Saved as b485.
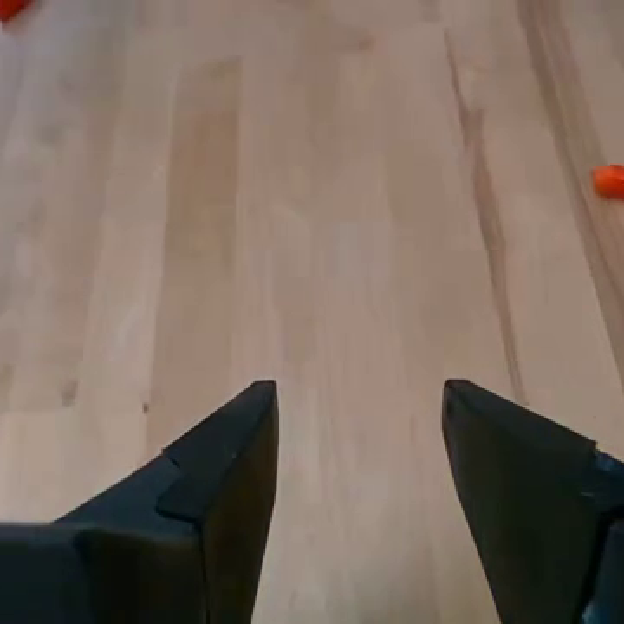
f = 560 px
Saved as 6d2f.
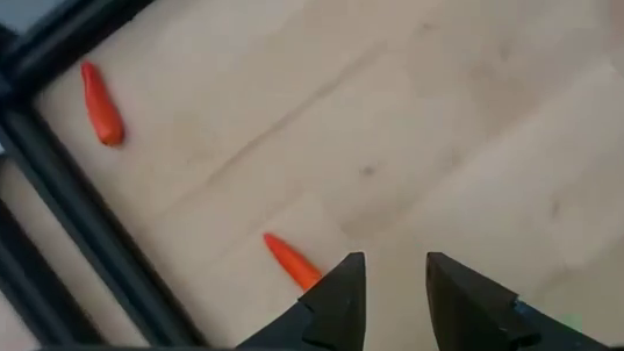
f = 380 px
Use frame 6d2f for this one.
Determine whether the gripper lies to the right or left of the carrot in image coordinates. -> Right.
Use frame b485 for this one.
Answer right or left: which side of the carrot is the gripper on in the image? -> Left.
